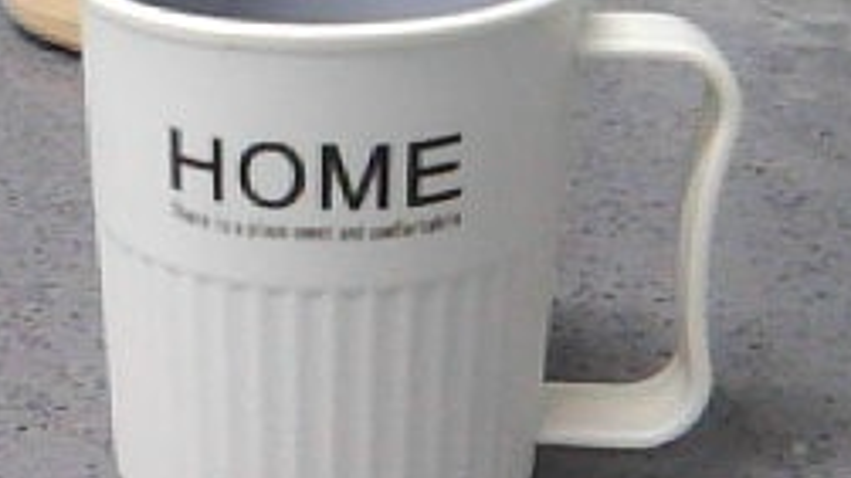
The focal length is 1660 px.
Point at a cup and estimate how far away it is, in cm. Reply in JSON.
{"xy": [340, 252], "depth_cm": 24.0}
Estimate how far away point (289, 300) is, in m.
0.245
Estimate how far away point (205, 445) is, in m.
0.261
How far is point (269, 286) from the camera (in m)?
0.244
